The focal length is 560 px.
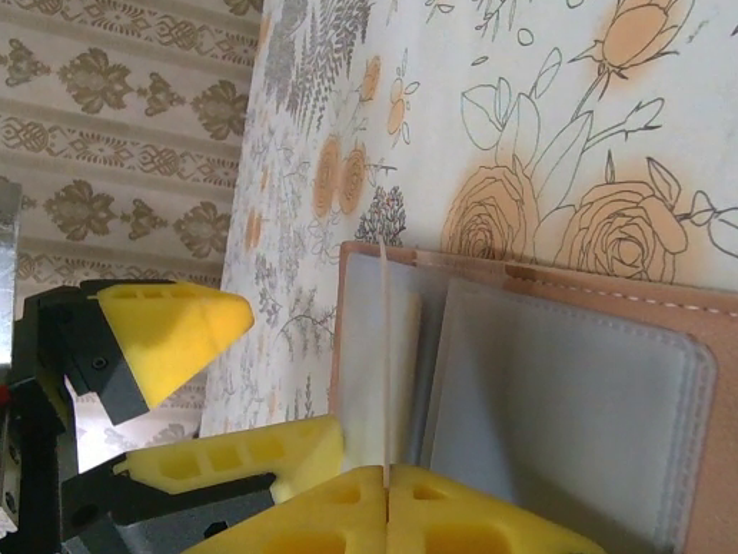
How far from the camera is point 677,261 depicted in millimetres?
80

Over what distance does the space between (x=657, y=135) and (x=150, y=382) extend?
0.223 meters

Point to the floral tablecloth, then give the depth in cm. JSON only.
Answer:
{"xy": [632, 139], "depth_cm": 9.0}

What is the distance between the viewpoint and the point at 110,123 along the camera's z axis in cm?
62.2

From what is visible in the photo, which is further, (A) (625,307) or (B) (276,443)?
(B) (276,443)

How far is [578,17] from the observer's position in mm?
107

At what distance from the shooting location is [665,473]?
6.7 centimetres

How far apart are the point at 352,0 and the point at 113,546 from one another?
0.236 m

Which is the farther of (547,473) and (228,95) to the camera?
(228,95)

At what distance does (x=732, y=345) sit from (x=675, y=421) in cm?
1.2

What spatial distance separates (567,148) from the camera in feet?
0.346

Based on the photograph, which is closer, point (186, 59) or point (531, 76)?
point (531, 76)

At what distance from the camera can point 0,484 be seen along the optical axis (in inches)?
5.67

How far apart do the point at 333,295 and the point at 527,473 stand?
0.476ft

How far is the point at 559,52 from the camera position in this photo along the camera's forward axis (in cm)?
11.1

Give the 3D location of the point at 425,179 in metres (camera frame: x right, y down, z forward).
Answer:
(0.016, -0.028, 0.163)

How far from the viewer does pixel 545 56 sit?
0.378 feet

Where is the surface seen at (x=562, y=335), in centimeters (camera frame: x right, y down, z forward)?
(3.1, 0.9, 8.8)
